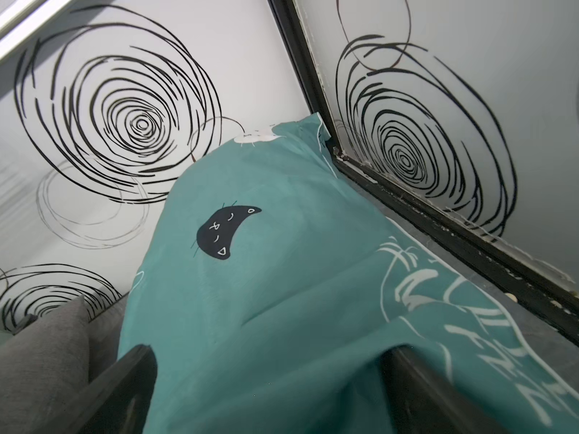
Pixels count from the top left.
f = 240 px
### What's the along-axis gap between the gripper tips and the black frame rail seen at (546,299) in inches? Format: JSON
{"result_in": 5.1}

### Is the target, the black frame rail seen at (546,299), left or right of where the fingers are? Format: JSON
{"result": "right"}

